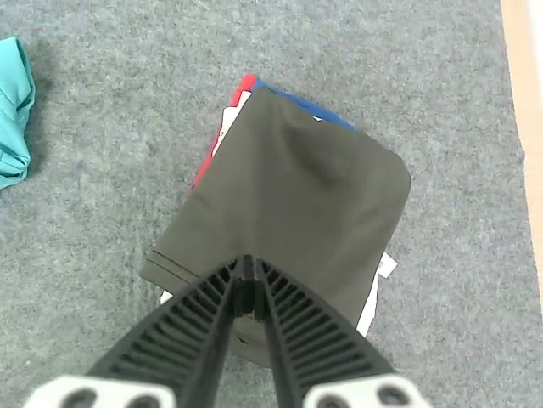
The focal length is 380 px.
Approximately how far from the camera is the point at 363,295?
0.269 meters

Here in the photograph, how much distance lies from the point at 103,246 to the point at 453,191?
33.8 centimetres

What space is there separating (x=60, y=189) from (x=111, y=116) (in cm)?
6.7

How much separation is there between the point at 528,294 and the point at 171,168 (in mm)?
392

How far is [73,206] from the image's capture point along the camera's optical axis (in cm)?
28.7

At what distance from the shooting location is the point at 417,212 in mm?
386

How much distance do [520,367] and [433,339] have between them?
4.43 inches

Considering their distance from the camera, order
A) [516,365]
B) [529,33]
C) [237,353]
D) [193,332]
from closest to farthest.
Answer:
1. [193,332]
2. [237,353]
3. [516,365]
4. [529,33]

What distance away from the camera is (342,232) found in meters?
0.272

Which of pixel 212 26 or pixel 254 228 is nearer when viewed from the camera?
pixel 254 228

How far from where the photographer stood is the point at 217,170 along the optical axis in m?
0.272

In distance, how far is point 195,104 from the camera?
0.325 meters

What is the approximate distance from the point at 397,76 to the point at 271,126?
187 mm

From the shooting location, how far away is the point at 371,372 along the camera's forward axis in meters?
0.082

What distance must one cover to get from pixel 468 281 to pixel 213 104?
0.307 meters

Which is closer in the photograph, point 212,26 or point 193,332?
point 193,332

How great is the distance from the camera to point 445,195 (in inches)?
15.70

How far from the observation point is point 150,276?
0.837 ft

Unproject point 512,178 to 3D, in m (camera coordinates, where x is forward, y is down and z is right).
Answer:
(0.429, -0.029, 0.259)

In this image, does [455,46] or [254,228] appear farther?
[455,46]

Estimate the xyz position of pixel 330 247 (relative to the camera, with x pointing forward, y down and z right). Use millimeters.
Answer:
(269, 31, 36)

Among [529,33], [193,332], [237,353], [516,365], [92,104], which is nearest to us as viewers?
[193,332]

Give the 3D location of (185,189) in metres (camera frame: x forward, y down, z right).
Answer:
(0.313, -0.012, -0.077)
